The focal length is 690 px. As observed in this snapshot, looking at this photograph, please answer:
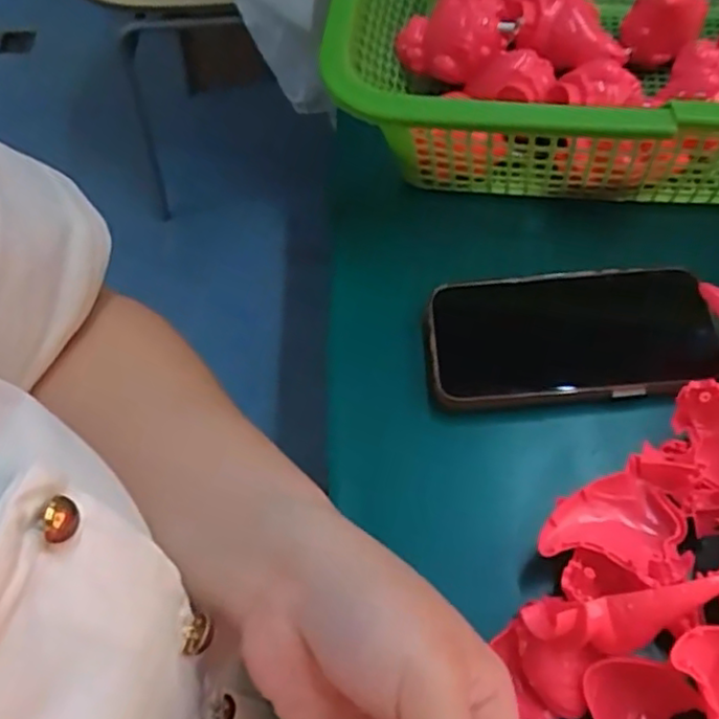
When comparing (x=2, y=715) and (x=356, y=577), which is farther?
(x=356, y=577)

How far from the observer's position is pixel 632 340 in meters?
0.468

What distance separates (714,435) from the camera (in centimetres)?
30.0

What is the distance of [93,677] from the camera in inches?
7.69

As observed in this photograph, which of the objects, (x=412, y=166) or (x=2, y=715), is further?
(x=412, y=166)

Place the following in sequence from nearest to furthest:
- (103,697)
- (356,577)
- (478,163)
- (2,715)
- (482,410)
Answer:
(2,715)
(103,697)
(356,577)
(482,410)
(478,163)

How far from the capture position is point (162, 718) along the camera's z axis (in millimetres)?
218

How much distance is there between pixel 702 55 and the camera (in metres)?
0.377

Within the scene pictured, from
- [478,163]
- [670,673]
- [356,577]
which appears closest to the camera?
[356,577]

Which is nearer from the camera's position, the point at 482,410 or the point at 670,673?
the point at 670,673

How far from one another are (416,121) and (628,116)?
10.1cm

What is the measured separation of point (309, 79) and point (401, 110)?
0.790 metres

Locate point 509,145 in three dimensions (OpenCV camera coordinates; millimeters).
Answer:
(80, -112, 359)

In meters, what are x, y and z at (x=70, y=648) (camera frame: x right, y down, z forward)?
(-0.074, 0.076, 0.192)

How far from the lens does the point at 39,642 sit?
185mm

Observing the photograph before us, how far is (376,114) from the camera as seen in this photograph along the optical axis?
34.7 centimetres

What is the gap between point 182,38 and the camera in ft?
5.373

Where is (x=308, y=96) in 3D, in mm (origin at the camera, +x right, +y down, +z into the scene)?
(-71, -400, 1089)

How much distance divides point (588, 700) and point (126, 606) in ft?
0.572

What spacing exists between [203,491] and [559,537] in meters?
0.143

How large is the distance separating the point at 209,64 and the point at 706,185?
147.5 centimetres

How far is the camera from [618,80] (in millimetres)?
397
